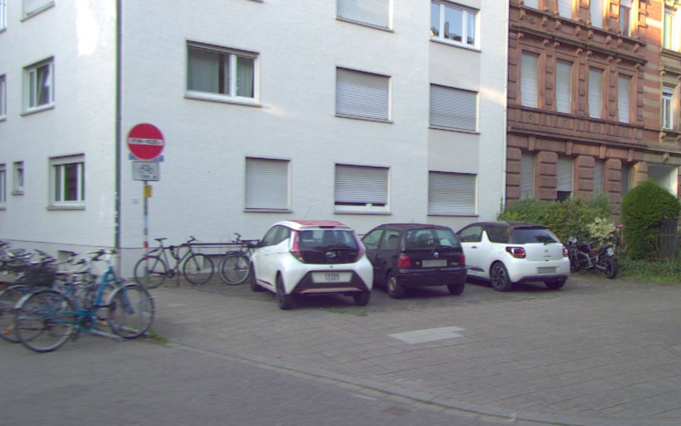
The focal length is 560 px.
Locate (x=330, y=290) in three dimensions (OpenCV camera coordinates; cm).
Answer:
(-16, 128, 957)

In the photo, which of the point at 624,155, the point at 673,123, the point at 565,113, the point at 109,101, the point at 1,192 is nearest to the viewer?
the point at 109,101

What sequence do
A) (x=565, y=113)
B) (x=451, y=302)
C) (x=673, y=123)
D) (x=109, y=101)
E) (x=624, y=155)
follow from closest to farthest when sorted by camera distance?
(x=451, y=302) → (x=109, y=101) → (x=565, y=113) → (x=624, y=155) → (x=673, y=123)

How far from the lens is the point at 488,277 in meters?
12.3

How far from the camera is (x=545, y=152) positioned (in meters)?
21.1

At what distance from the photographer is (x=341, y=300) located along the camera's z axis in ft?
32.7

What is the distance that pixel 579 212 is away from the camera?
16716 millimetres

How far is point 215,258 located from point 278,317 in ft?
13.9

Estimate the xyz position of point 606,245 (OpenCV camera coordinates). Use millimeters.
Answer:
(7039, 819, 14503)

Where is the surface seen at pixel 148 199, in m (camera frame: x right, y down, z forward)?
(-4.71, -0.31, 14.03)

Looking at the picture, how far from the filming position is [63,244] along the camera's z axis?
15586mm

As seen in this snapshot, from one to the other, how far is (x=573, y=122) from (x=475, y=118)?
5.12m

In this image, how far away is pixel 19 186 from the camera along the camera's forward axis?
1741 centimetres

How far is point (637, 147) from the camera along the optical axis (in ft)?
79.0

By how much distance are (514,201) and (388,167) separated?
4.79 m

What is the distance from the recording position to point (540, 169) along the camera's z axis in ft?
68.8

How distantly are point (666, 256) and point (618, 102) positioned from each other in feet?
37.0

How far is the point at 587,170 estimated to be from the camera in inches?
879

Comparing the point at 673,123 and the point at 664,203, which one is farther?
the point at 673,123

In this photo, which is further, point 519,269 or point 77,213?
point 77,213

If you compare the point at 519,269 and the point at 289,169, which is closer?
the point at 519,269

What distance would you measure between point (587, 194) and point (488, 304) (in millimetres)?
11986

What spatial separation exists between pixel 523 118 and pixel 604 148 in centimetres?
481
